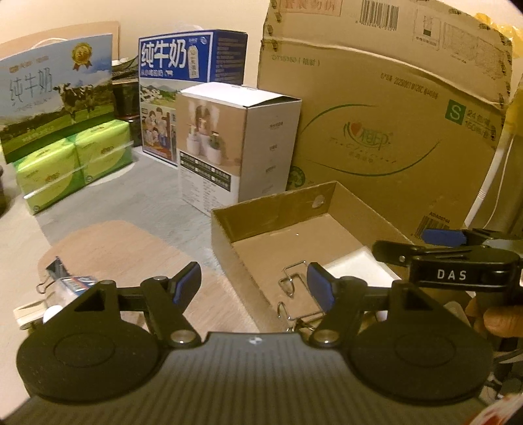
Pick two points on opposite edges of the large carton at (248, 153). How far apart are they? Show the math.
Actual span ≈ 17.6 cm
Opposite edges: (178, 142), (290, 161)
Span in pixels = √((290 - 178)² + (161 - 142)²) = 114 px
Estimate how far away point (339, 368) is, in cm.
4.7
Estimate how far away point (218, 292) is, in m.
0.265
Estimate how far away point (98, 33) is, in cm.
105.2
